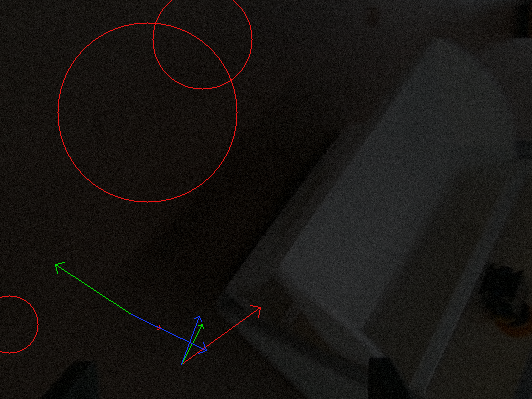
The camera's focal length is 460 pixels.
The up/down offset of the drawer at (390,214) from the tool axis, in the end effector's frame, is 2.3 centimetres up.
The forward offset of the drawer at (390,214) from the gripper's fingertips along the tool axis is 25.6 centimetres.
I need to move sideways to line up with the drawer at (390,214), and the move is 12.5 centimetres to the right.
